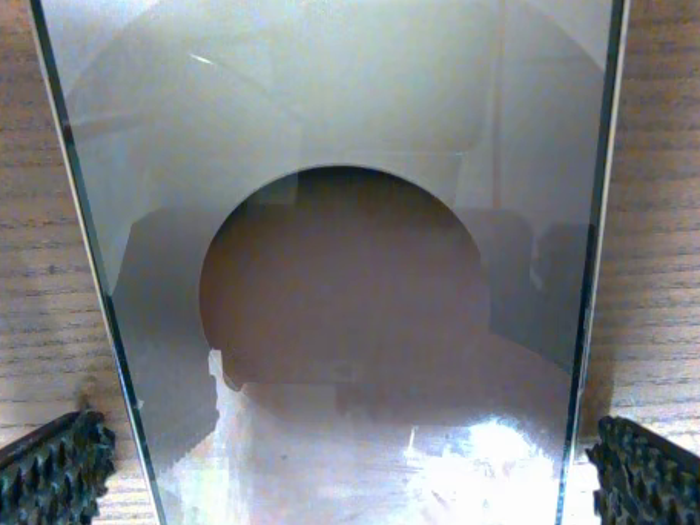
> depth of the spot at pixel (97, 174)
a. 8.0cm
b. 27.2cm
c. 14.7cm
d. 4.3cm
a. 8.0cm
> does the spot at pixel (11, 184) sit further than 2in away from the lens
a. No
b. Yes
b. Yes
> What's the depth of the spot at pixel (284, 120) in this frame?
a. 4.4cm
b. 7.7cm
b. 7.7cm
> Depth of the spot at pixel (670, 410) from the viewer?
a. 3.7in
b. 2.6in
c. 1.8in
a. 3.7in
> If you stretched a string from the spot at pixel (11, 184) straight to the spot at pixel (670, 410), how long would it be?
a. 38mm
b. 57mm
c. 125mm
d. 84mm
c. 125mm
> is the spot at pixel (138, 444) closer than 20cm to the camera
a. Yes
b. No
a. Yes
